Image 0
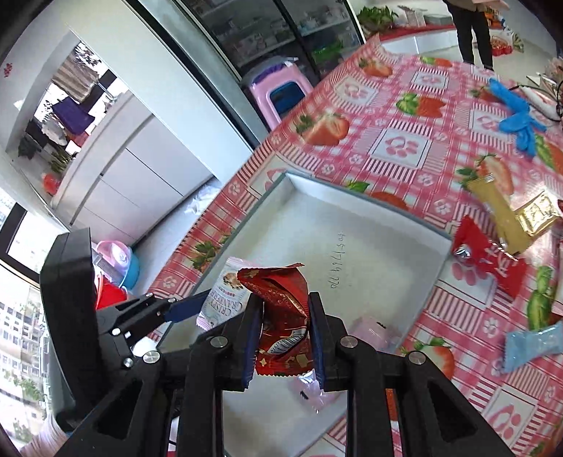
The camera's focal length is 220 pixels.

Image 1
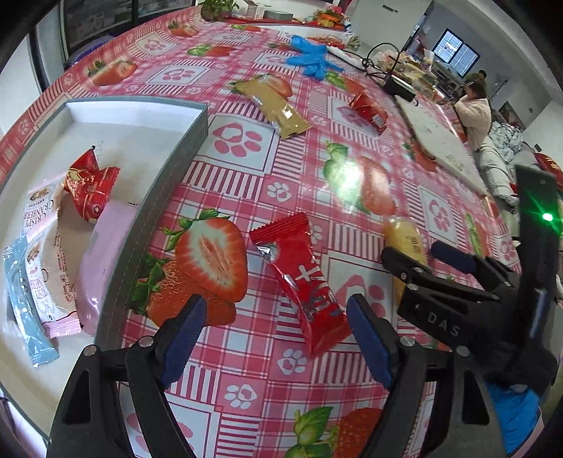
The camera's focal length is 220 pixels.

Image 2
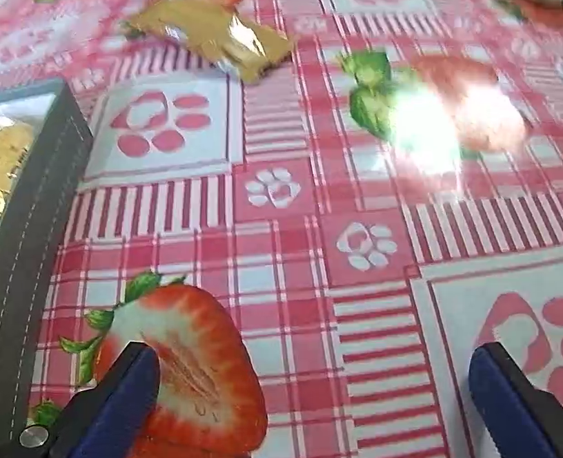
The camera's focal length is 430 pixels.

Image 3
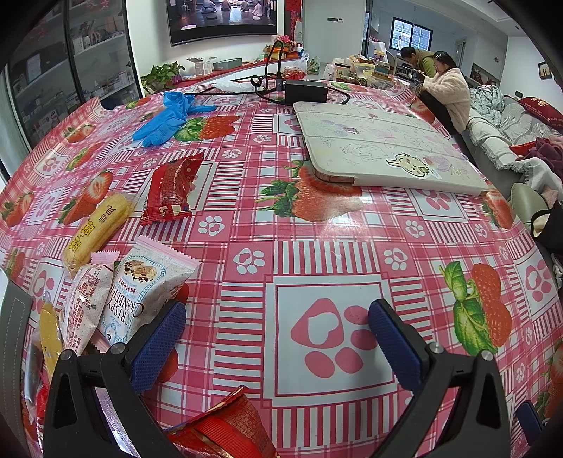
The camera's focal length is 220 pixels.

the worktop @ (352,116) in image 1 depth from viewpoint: 24.8 cm
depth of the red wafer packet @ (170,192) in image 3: 13.8 cm
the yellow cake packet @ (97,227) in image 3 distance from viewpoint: 13.3 cm
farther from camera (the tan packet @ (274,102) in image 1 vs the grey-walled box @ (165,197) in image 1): The tan packet
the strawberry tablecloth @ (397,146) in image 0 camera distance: 25.9 cm
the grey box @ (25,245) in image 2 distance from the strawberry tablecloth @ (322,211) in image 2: 10.3 cm
